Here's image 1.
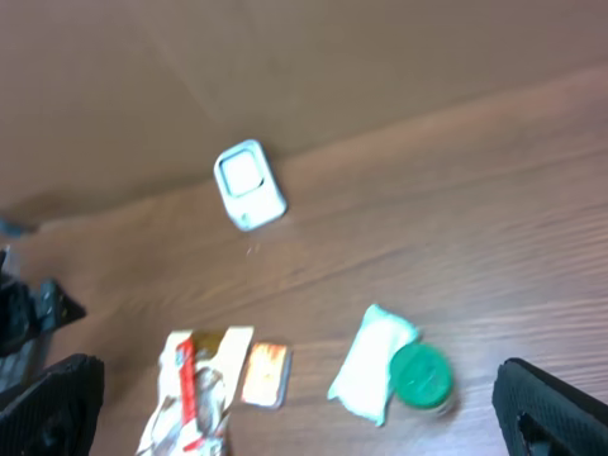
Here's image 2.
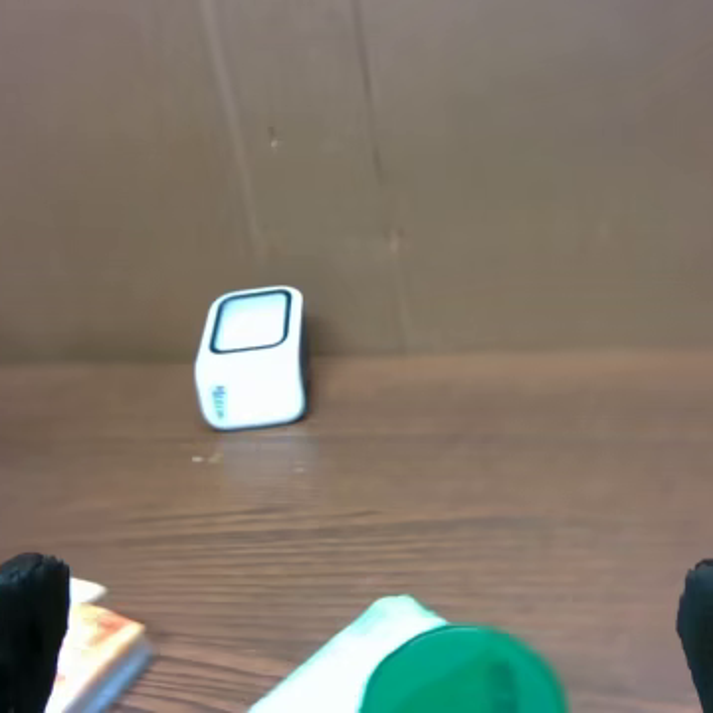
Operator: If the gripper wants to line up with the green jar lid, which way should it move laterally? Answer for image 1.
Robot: right
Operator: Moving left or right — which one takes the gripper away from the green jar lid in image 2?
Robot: left
